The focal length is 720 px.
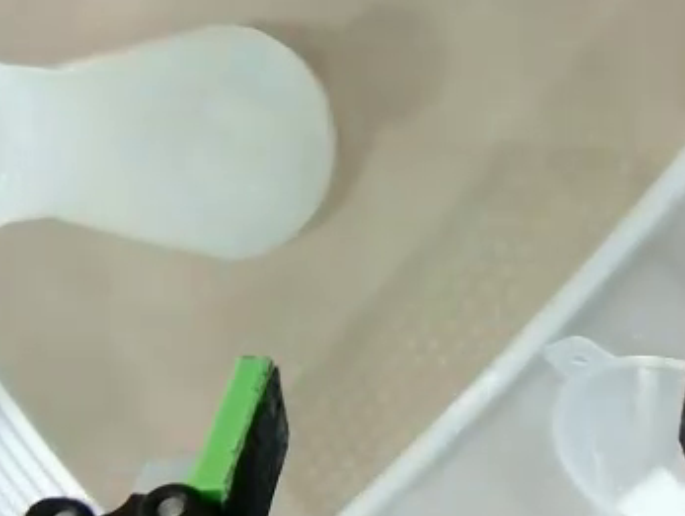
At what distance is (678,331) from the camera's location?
275 mm

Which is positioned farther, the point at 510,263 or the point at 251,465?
the point at 510,263

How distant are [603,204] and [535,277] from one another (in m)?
0.04

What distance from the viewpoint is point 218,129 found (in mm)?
247

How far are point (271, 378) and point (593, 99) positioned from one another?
19.9 centimetres

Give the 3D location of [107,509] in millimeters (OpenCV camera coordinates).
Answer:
(-147, 154, 406)

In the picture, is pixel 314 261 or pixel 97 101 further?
pixel 314 261

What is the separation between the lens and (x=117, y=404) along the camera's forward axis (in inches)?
15.33

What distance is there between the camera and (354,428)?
336 millimetres

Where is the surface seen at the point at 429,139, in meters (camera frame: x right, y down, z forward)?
(0.037, -0.051, 0.301)

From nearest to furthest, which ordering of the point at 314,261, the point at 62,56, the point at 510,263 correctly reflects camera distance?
the point at 510,263, the point at 314,261, the point at 62,56

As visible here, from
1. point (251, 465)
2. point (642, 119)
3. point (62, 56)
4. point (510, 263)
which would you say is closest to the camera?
point (251, 465)

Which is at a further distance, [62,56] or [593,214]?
[62,56]

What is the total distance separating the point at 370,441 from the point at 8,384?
0.806ft

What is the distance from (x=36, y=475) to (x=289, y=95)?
522mm

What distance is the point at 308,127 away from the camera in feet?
0.96

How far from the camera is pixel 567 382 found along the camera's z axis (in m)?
0.29

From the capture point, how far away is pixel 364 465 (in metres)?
0.34

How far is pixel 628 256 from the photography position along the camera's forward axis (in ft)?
0.91

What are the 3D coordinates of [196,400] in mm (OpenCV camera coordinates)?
(-78, 75, 367)

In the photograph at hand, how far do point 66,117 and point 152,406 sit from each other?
0.22 meters

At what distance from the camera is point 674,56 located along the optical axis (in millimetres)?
259

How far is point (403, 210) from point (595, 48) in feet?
0.35
